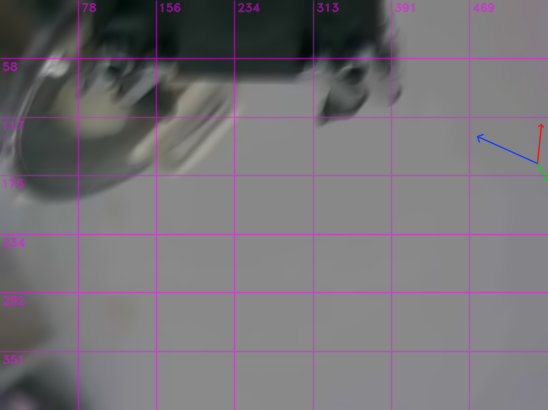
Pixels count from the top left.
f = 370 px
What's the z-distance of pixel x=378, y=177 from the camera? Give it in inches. Somewhere near 26.4 inches.
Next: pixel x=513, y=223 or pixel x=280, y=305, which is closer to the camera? Going with pixel x=513, y=223.
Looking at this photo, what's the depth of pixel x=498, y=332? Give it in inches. Looks like 26.2 inches.
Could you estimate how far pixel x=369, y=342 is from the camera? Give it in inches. It's roughly 28.0 inches from the lens.
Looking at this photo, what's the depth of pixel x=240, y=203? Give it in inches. Pixel x=240, y=203 sits about 28.6 inches away.
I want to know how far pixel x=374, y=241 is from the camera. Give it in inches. Around 27.0 inches.
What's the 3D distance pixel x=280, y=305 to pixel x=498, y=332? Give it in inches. Roughly 15.5 inches.
